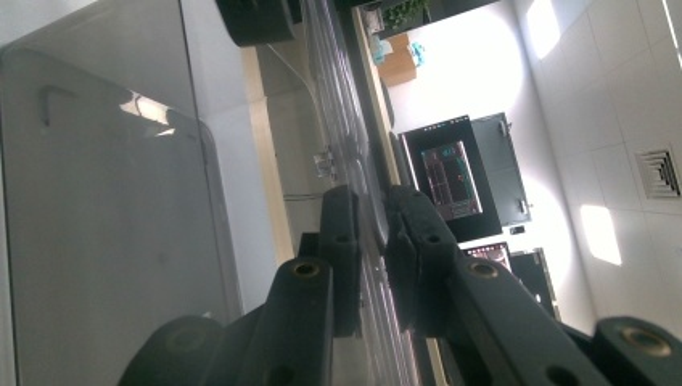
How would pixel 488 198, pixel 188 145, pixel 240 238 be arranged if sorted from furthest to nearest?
pixel 488 198
pixel 240 238
pixel 188 145

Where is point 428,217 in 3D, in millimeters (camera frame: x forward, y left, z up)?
(82, -21, -6)

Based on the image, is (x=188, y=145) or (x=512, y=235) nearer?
(x=188, y=145)

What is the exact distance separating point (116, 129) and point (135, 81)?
3.8 centimetres

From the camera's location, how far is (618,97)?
280.7 cm

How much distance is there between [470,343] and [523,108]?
434.1cm

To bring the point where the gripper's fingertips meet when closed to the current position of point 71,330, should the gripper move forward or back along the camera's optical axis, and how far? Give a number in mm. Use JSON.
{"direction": "forward", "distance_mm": 46}

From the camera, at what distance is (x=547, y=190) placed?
380.6 centimetres

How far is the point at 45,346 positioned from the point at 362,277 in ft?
0.494

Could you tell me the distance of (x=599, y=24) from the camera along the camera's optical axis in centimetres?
283.3

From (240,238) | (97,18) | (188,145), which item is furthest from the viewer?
(240,238)

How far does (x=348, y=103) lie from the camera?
9.2 cm

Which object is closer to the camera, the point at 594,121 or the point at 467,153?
the point at 467,153

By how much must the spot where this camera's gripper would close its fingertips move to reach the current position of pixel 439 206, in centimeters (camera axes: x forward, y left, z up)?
(160.9, -48.2, -6.4)

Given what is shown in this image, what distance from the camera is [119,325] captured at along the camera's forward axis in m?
0.183

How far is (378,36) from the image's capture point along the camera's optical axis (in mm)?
1859

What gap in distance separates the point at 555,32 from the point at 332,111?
4174 mm

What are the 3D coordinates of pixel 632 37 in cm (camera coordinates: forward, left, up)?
(256.4, -216.2, 114.2)

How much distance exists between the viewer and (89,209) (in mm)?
182

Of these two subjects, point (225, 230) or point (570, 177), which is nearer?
point (225, 230)

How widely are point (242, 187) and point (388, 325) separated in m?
0.277

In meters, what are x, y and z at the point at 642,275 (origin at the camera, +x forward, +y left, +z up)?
(2.996, -2.612, -0.722)

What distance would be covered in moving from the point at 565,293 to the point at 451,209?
10.002 feet

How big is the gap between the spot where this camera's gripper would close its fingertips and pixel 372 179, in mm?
24

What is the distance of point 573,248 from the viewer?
379.0cm

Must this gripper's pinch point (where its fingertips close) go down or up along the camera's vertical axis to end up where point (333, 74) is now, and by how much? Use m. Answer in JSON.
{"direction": "up", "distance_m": 0.038}

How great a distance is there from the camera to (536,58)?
3.754 metres
